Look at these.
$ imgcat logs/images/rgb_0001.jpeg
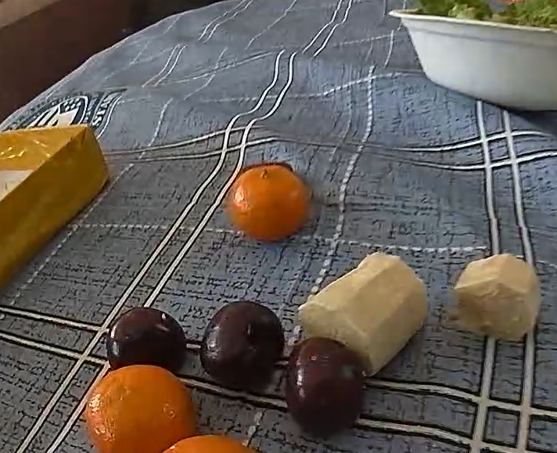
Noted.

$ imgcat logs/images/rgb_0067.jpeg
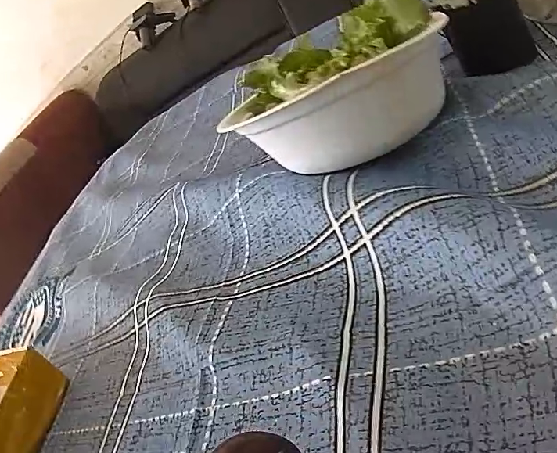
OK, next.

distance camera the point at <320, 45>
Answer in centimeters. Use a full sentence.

Judging by eye, the point at <320, 45> is 51.5 cm from the camera.

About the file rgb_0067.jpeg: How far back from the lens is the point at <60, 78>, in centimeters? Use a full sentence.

The point at <60, 78> lies at roughly 187.8 cm from the camera.

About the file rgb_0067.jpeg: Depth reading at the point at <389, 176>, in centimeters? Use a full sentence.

Relative to the camera, the point at <389, 176> sits at a depth of 23.4 cm.

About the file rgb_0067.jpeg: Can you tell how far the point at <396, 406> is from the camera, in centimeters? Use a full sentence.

Looking through the camera, the point at <396, 406> is about 15.3 cm away.

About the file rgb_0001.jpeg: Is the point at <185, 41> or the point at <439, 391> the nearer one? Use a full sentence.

The nearer to the camera, of the point at <185, 41> and the point at <439, 391>, is the point at <439, 391>.

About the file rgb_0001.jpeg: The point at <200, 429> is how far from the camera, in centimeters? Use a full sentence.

Seen from the camera, the point at <200, 429> lies at a depth of 14.6 cm.

